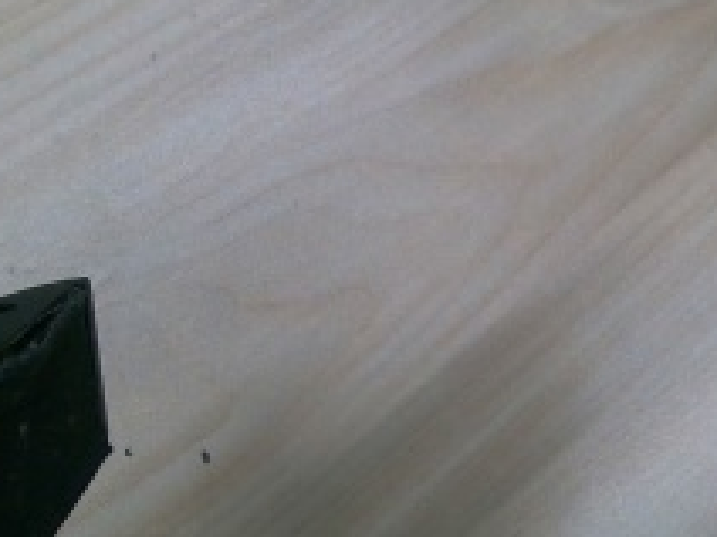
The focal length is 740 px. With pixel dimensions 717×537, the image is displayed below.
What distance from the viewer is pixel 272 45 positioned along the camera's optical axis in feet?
0.47

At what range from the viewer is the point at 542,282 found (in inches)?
5.38

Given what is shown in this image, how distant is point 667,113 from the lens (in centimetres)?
14.4

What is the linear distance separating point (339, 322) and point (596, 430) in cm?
5.1

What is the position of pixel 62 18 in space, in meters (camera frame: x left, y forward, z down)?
(0.057, 0.143, -0.048)

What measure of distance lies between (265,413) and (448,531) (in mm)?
38

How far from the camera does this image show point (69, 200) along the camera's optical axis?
13.7 centimetres

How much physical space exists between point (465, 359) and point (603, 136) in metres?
0.05

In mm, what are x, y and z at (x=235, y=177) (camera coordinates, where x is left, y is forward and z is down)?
(23, 139, -17)

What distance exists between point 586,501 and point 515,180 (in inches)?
2.39

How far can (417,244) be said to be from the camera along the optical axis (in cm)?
13.7

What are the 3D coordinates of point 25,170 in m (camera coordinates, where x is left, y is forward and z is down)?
(0.061, 0.138, -0.018)

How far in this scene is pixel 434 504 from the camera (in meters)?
0.13

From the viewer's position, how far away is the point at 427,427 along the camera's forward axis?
131mm

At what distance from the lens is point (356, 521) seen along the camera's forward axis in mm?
128

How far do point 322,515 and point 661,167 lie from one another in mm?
92

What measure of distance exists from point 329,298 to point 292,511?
3.8cm

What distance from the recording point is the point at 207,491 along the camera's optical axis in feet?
0.42
